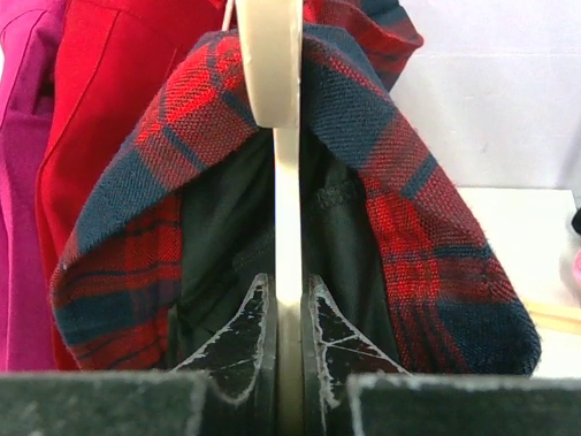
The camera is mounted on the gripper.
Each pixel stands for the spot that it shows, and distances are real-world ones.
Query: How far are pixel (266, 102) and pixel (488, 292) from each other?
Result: Somewhere around 3.1 inches.
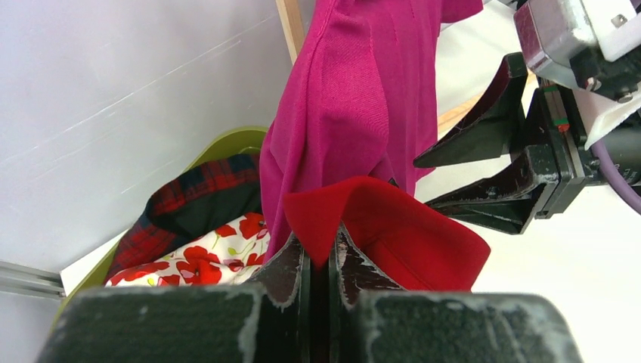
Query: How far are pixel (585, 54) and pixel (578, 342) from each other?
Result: Somewhere around 19.5 inches.
